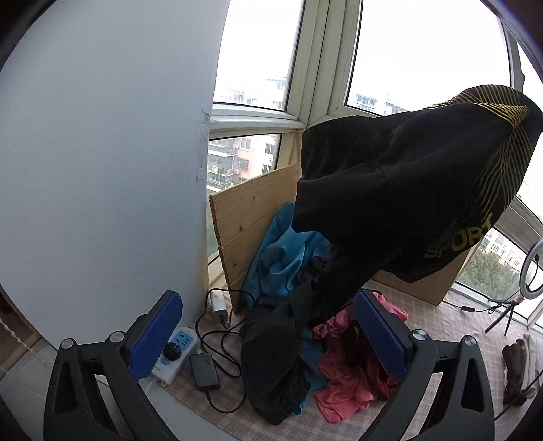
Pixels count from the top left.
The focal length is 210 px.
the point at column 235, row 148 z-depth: 42.4 centimetres
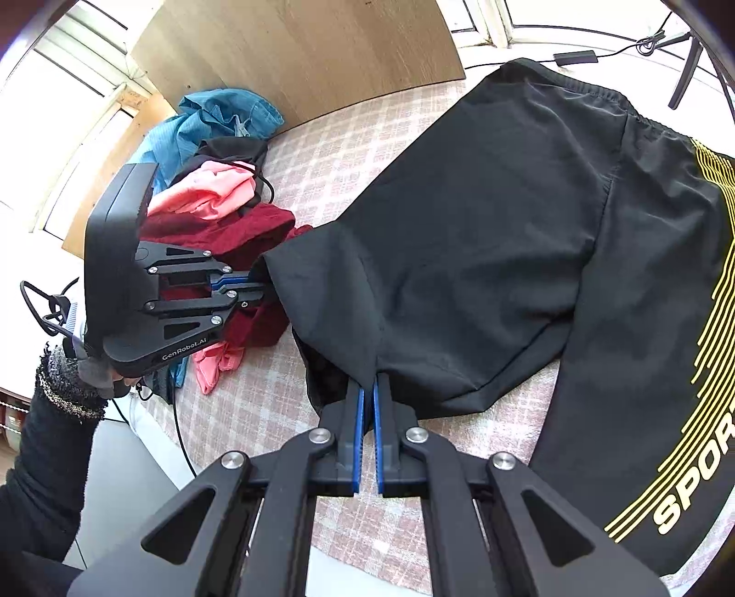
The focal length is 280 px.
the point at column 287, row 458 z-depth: 6.7 centimetres
